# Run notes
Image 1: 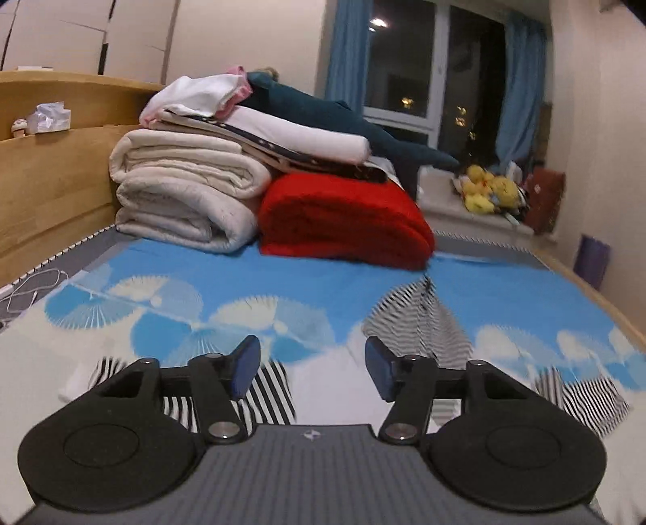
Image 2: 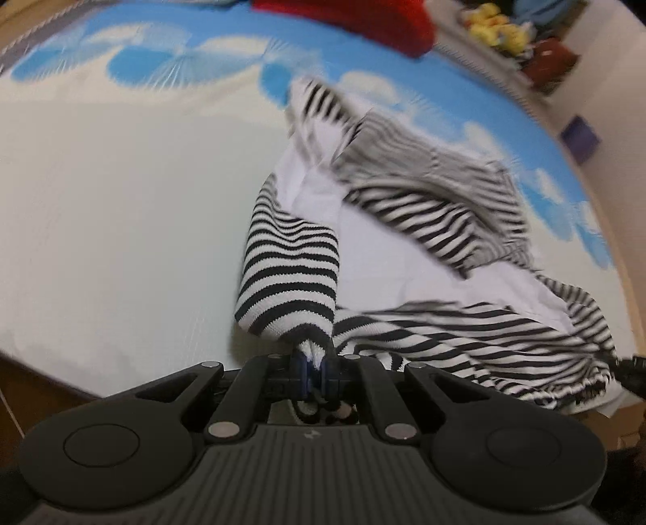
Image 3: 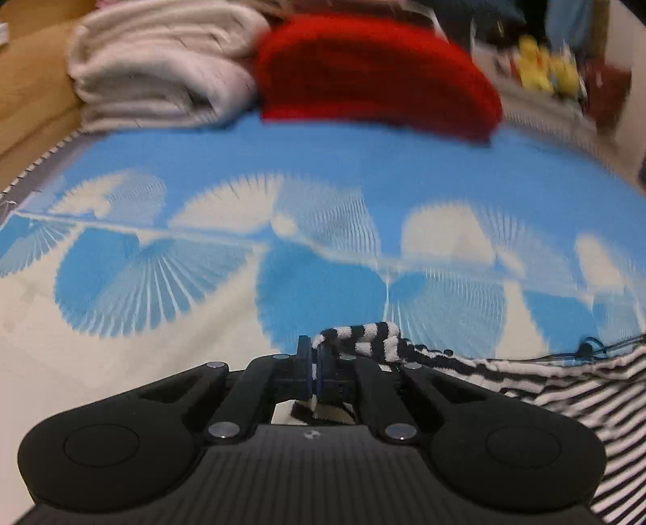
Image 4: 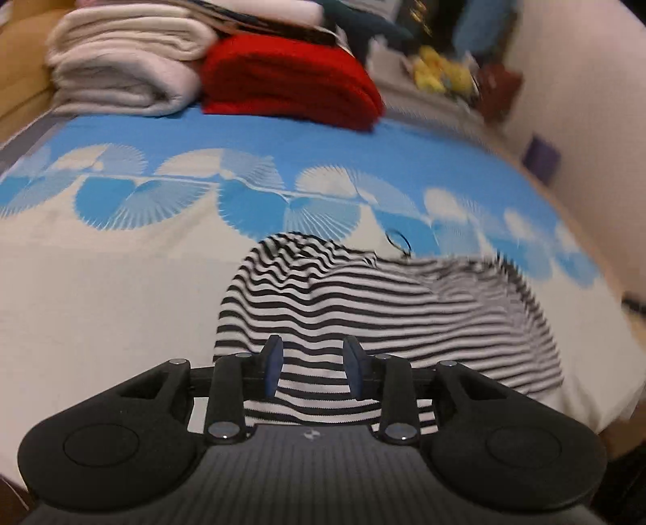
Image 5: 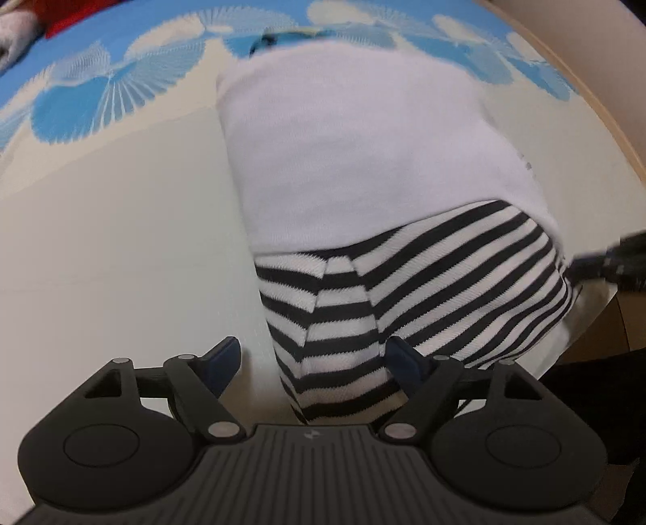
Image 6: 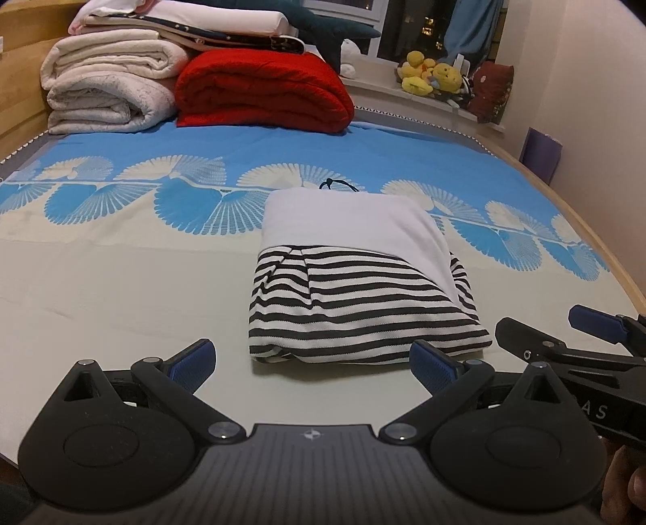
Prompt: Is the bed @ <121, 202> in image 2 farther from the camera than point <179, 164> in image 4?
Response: nope

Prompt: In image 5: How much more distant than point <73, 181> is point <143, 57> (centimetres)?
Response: 8.5 centimeters

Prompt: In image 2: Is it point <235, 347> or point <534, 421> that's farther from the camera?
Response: point <235, 347>

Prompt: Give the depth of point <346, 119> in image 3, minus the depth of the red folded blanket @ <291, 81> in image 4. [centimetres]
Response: -13.6 centimeters

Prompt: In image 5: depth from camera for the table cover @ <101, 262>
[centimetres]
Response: 19.3 centimeters

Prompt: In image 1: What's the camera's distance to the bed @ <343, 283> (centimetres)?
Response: 82.2 centimeters

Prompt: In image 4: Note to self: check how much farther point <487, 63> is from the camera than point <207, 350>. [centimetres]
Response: 113.4 centimeters

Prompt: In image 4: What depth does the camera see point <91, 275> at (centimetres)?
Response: 32.5 centimeters

